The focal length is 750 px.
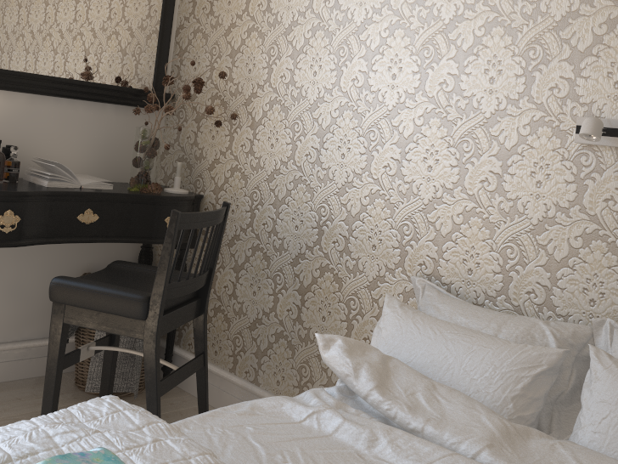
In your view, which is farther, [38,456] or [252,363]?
[252,363]

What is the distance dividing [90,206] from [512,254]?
5.01 ft

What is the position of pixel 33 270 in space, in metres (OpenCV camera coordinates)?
(-1.13, 0.16, 3.09)

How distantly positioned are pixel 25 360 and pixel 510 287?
2.00 meters

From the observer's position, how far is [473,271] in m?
2.30

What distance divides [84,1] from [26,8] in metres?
0.26

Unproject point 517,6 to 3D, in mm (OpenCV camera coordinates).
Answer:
(616, -661, 2165)

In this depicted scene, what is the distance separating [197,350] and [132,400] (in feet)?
1.75

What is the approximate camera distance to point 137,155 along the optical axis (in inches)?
120

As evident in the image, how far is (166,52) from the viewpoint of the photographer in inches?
130

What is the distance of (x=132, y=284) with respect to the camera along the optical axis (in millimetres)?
2520

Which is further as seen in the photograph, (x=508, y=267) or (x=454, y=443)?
(x=508, y=267)

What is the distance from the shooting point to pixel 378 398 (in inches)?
71.9

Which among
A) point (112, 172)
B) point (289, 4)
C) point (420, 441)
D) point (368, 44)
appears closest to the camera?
point (420, 441)

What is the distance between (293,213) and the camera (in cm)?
282

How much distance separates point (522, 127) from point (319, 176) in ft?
2.65

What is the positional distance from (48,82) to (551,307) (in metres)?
2.03

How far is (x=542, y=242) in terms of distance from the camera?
214 cm

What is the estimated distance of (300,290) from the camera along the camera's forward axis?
9.19 ft

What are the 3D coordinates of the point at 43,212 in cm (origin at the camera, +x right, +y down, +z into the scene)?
(-94, -7, 265)

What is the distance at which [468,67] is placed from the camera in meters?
2.29

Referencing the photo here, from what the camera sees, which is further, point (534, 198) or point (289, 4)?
point (289, 4)

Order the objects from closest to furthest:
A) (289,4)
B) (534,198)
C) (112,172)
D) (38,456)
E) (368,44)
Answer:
(38,456) < (534,198) < (368,44) < (289,4) < (112,172)
